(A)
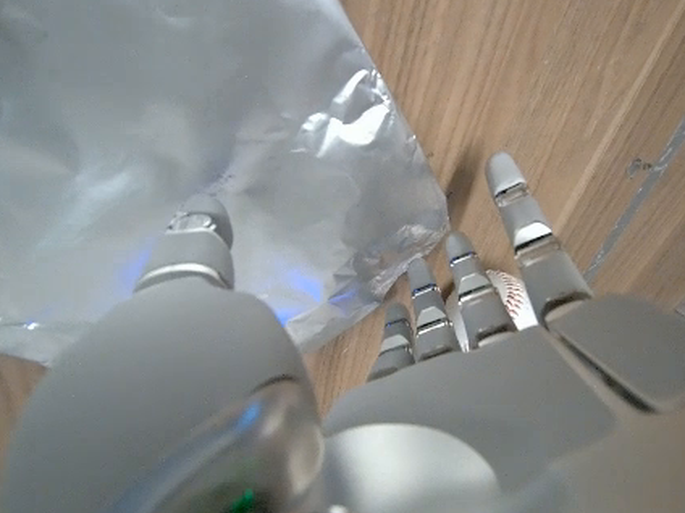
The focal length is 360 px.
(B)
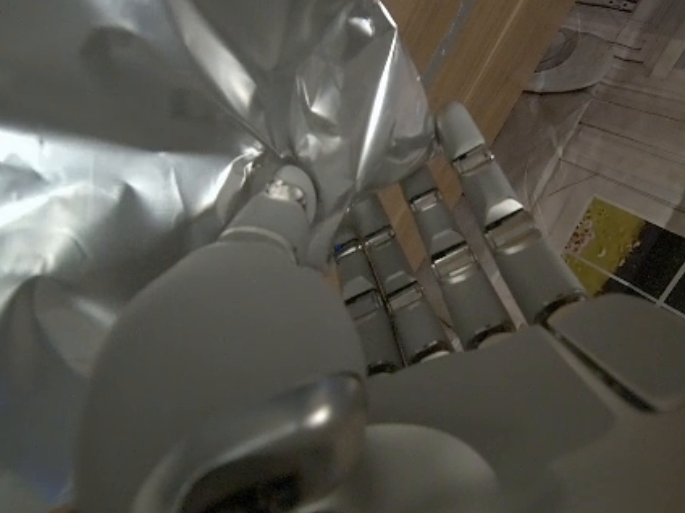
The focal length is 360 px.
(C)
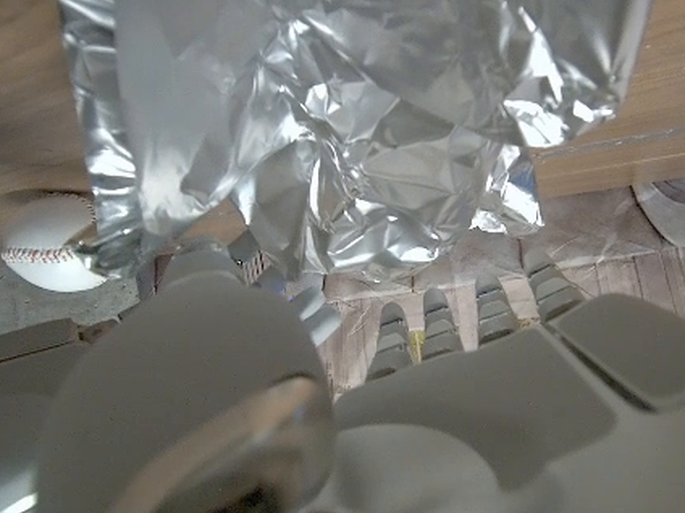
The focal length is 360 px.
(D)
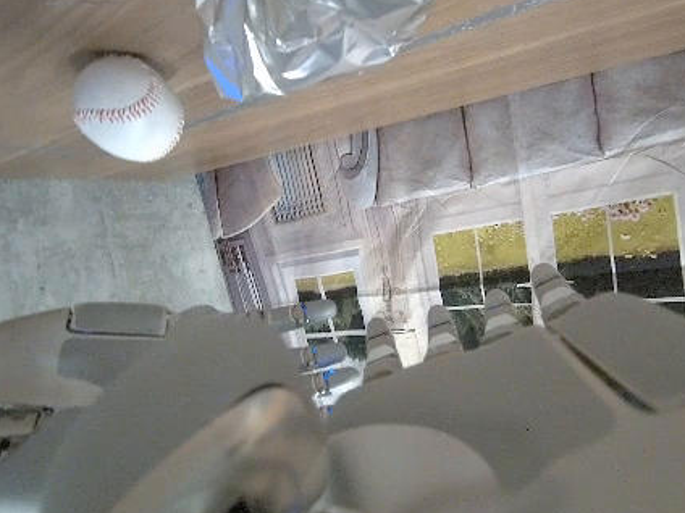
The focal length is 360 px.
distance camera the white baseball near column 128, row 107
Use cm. 28.8 centimetres
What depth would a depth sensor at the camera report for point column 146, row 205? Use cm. 86.4 centimetres
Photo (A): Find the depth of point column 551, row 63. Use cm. 17.0 centimetres
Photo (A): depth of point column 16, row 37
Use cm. 11.4 centimetres
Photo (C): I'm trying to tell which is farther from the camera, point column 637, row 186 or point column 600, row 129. point column 637, row 186
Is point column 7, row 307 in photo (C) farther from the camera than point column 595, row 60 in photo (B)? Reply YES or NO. YES
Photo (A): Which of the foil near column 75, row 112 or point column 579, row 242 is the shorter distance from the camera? the foil near column 75, row 112
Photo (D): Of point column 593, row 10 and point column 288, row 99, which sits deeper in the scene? point column 288, row 99
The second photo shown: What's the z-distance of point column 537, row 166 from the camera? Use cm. 49.0 centimetres
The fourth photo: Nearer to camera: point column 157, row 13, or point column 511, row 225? point column 157, row 13
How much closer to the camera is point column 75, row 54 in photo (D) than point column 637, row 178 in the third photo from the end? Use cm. 11.0 centimetres
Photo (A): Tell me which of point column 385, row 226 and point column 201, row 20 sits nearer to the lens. point column 201, row 20
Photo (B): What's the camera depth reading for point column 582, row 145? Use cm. 45.4 centimetres
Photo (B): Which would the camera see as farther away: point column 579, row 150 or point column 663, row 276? point column 579, row 150
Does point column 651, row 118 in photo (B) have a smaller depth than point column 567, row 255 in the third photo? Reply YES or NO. YES
